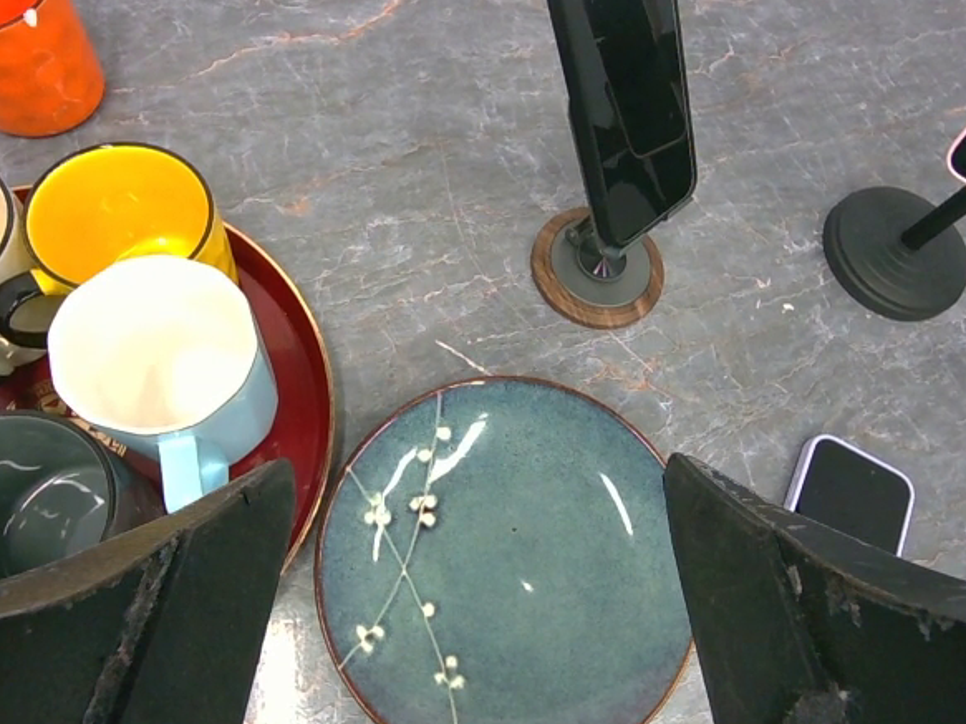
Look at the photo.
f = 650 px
Compared with the phone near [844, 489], does the pale blue mug near [154, 345] need the focus ring turned more toward infinity?
no
Which of the phone or the pale blue mug near [154, 345] could the wrist camera touch with a longer straight move?
the phone
With x growing to the right, is centre_x minus the phone's x less than zero?
yes
If this photo were mirrored top-to-bottom, would the phone appear on the right or left of the pale blue mug near [154, 345]?
right
In top-left-origin pixel coordinates, would checking whether the y of the pale blue mug near [154, 345] exceeds the y of the yellow mug near [118, 201] return true?
yes
